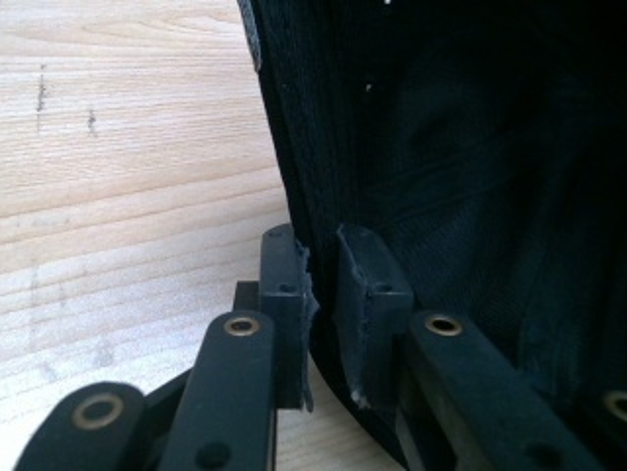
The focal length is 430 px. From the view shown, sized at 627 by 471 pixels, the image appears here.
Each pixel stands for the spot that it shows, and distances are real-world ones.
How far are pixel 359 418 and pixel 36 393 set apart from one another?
9.5 centimetres

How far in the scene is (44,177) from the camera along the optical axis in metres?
0.15

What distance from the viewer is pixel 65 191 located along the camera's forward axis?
0.15 meters

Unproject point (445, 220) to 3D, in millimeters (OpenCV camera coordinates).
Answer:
(53, -6, 176)

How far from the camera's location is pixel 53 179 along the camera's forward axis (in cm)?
15.3

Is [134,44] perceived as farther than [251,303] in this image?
Yes

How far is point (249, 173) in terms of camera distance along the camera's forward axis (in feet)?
0.56

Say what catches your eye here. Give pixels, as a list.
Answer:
- black mesh fabric (494, 148)

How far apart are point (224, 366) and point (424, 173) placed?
14.1 cm

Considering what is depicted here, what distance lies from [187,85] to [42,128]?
0.210 ft

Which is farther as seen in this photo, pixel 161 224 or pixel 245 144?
pixel 245 144

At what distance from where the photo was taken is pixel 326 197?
9.8cm

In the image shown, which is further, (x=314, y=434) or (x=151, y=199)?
(x=151, y=199)

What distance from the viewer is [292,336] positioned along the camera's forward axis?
7.6 centimetres

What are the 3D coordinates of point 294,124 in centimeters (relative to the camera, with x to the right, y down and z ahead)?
(-0.4, -2.3, 8.8)

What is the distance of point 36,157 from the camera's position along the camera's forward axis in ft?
0.52

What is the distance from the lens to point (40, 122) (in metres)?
0.17
